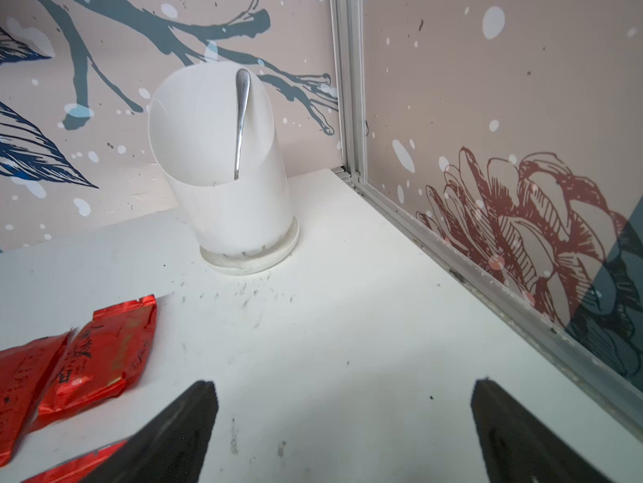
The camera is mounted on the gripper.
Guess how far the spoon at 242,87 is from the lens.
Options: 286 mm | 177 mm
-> 286 mm
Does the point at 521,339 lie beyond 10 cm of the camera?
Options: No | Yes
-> Yes
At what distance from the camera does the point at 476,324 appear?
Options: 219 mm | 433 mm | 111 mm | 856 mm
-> 219 mm
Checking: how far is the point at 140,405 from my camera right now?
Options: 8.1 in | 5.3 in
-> 8.1 in
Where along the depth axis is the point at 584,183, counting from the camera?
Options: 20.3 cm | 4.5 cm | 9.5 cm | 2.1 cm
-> 20.3 cm
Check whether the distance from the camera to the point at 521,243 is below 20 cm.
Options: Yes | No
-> No
